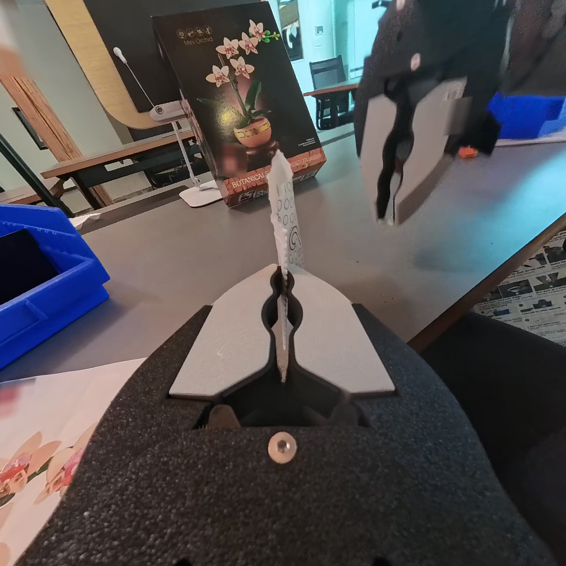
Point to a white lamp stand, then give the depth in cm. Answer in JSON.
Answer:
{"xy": [199, 196], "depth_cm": 52.1}

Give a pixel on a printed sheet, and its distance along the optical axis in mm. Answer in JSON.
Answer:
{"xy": [533, 294], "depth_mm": 644}

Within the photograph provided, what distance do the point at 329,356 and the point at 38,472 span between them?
0.628 ft

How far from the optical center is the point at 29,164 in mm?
4824

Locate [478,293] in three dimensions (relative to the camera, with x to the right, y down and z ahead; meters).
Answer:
(0.154, 0.008, 0.187)

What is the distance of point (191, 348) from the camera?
3.04 inches

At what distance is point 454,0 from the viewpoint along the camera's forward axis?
138mm

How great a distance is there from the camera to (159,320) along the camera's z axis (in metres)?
0.227

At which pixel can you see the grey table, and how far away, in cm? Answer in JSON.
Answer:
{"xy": [171, 263], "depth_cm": 31.3}

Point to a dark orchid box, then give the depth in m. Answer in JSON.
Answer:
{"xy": [238, 101], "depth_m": 0.374}

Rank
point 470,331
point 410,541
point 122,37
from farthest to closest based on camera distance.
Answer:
point 122,37
point 470,331
point 410,541

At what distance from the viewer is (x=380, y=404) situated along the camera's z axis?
61 millimetres

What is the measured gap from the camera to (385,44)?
0.168 meters

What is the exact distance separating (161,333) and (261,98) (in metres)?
0.391

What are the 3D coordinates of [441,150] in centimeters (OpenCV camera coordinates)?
(10.4, -8.7, 15.6)

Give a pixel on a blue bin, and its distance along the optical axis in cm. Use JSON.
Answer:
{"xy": [52, 294], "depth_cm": 21.7}

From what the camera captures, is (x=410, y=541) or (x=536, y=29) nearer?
(x=410, y=541)

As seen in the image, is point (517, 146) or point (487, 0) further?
point (517, 146)

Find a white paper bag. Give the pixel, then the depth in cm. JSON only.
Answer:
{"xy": [286, 211], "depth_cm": 12.3}

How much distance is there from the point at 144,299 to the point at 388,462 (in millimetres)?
273

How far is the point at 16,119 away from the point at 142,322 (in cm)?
737.2

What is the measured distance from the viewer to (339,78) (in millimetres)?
2887

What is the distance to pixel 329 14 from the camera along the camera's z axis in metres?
4.372
